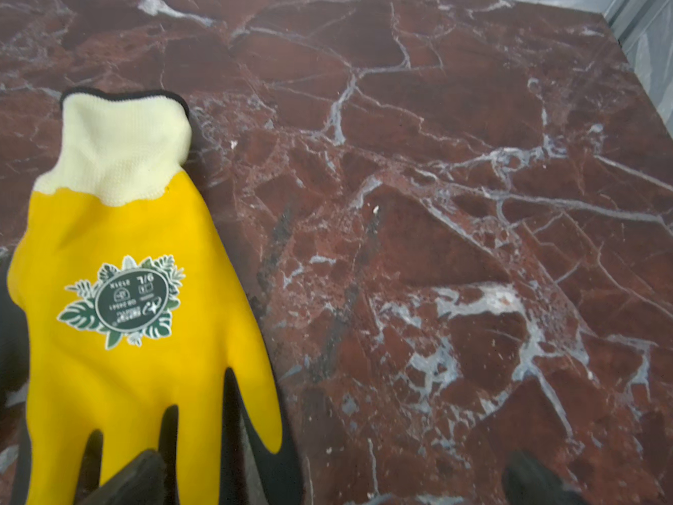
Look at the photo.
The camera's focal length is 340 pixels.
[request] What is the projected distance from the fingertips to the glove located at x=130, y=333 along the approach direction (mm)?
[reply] Approximately 51 millimetres
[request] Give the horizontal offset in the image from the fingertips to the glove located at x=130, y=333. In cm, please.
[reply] Left 7.8 centimetres
